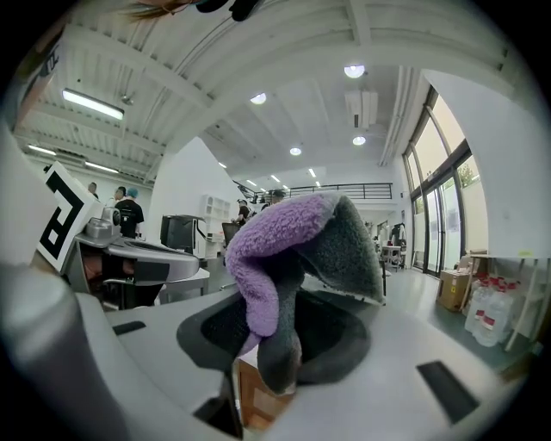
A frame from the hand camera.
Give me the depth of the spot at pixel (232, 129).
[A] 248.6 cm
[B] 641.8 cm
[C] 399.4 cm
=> [C] 399.4 cm
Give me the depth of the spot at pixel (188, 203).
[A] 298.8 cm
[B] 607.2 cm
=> [A] 298.8 cm
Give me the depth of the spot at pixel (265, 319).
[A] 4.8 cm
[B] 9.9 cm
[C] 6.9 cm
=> [C] 6.9 cm
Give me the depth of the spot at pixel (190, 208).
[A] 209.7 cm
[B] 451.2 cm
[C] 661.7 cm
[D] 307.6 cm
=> [D] 307.6 cm
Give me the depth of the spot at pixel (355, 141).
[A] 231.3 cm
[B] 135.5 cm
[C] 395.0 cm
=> [C] 395.0 cm
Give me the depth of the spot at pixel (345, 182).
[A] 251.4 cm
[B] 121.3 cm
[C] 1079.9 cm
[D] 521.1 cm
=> [D] 521.1 cm
